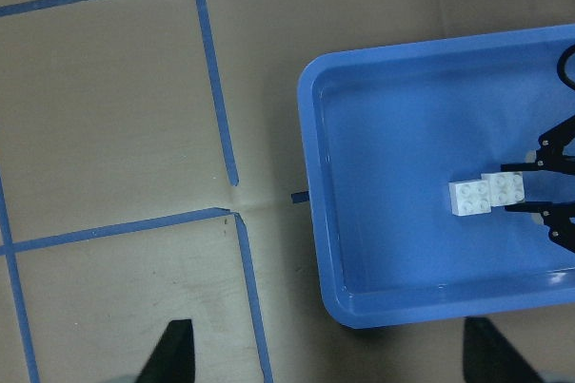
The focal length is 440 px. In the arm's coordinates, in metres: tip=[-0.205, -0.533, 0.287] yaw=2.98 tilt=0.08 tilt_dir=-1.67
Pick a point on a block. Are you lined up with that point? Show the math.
Block: pixel (468, 194)
Spot straight below the gripper: (311, 219)
Gap right in the image ≈ 0.153 m
Gap up in the image ≈ 0.022 m
Image right, in the arm's axes = (cos(yaw), sin(yaw)) = (cos(2.98), sin(2.98)) = (-0.987, 0.161)
Image up, in the arm's axes = (-sin(yaw), cos(yaw)) = (-0.161, -0.987)
Move = gap right × image right + gap up × image up = 0.153 × (-0.987, 0.161) + 0.022 × (-0.161, -0.987) = (-0.155, 0.003) m
New position = tip + move = (-0.205, -0.533) + (-0.155, 0.003) = (-0.360, -0.530) m
Distance to move = √((-0.155)² + 0.003²) = 0.155 m
Lined up (within 0.02 m)? 0.155 ≥ 0.02, so no
